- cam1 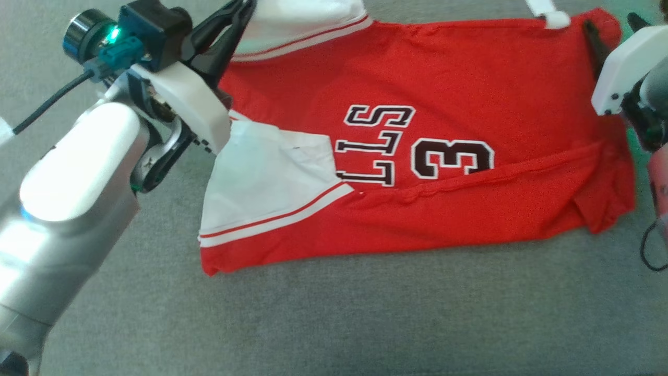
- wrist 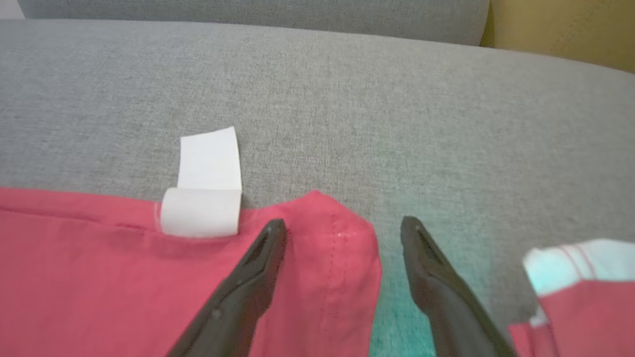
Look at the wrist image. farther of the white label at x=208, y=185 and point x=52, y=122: Point x=52, y=122
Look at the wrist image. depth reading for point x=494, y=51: 20.4cm
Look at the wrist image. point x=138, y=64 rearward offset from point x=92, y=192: 4.8cm
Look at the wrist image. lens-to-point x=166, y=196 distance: 11.5cm
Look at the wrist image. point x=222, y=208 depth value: 11.1cm
